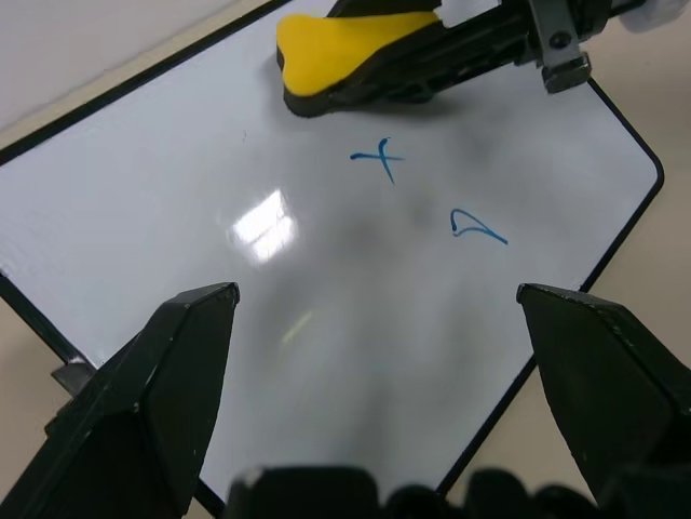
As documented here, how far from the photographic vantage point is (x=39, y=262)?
134 mm

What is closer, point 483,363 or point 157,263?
point 157,263

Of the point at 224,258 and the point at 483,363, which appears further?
the point at 483,363

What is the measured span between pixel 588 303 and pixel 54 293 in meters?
0.149

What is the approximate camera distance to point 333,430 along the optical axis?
0.507 feet

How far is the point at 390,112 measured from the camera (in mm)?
188

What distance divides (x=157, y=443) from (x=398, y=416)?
11.7 cm

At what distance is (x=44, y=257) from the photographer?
0.135 meters

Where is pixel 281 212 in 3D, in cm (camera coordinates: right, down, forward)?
(-2.5, -1.9, 16.4)

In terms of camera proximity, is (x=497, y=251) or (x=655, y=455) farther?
(x=497, y=251)

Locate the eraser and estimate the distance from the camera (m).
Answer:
(355, 48), 0.170 m

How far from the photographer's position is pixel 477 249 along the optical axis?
0.622 feet

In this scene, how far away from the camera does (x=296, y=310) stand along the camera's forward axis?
0.520 feet

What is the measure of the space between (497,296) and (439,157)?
0.067 m

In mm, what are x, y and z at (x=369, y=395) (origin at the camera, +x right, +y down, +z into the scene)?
(9, 51, 162)

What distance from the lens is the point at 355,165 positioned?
17.8 cm

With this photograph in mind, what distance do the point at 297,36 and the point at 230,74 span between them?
30 mm

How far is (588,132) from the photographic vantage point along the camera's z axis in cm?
22.7
